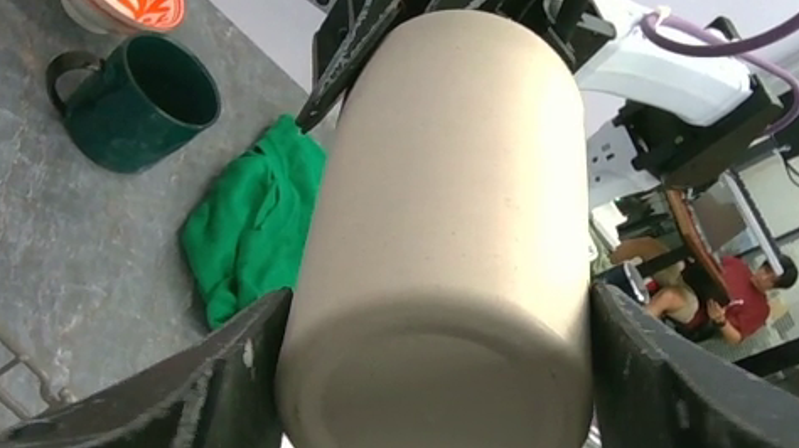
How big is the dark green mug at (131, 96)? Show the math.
True span ≈ 11.6 cm
Edges: (67, 131), (200, 60)
Apparent span = √((200 - 67)² + (131 - 60)²) = 151 px
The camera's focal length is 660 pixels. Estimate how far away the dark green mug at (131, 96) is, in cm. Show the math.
Distance from the camera = focal length × true span / apparent span = 660 × 11.6 / 151 = 50.7 cm
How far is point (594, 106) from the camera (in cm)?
96.0
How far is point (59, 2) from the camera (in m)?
0.57
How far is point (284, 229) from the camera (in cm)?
62.1
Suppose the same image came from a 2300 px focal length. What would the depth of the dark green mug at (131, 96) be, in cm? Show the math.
Distance from the camera = focal length × true span / apparent span = 2300 × 11.6 / 151 = 176.7 cm
